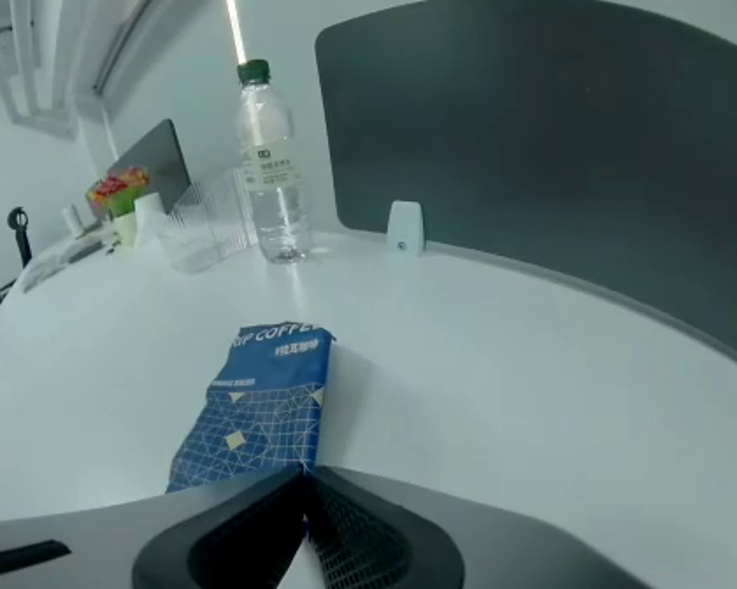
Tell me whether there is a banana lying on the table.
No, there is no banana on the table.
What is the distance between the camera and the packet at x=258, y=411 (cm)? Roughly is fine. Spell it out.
twelve centimetres
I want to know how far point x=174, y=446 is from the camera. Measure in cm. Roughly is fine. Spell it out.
ten centimetres
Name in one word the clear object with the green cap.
Bottle
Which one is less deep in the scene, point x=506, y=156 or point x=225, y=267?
point x=506, y=156
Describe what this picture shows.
A gripper reaches toward a blue drip coffee packet on a white table, with a clear plastic bottle, a dark divider panel and some colorful flowers behind it.
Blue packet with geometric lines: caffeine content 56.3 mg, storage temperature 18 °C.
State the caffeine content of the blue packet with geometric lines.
The caffeine content of the blue packet is 56.3 mg.
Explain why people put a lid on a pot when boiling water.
A lid traps heat and steam, so the water boils faster.
